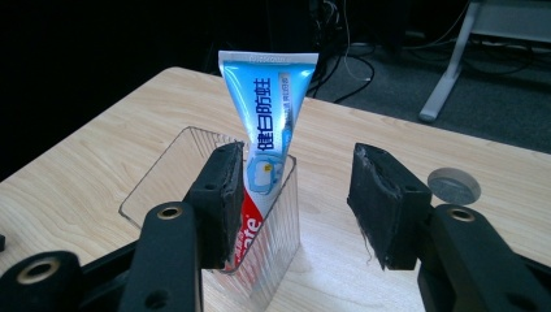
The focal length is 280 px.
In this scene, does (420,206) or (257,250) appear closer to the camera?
(420,206)

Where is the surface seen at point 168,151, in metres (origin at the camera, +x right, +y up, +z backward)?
(-0.088, 0.004, -0.234)

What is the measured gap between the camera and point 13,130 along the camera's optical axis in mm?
656

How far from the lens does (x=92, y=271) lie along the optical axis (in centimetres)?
6.1

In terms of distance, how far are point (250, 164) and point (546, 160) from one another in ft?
1.096

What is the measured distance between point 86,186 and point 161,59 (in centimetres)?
89.6

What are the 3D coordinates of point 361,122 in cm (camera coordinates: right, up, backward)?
(11.9, 4.5, -38.6)

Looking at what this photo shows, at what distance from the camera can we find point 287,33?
145.6 cm

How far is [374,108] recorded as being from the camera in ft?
4.489

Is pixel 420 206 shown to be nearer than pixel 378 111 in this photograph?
Yes

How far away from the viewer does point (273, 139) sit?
0.166 m

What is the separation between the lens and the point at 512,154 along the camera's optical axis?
31.4cm

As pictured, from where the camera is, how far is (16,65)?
2.131 ft

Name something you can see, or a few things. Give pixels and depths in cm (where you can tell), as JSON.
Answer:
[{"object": "tube", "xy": [268, 117], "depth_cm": 16.5}, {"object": "round grey cable cap", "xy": [454, 186]}]

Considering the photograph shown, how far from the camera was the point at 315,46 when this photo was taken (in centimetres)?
156.3

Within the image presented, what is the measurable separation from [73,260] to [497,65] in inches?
75.55

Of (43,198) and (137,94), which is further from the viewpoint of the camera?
(137,94)

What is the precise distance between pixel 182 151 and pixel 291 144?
0.546 feet
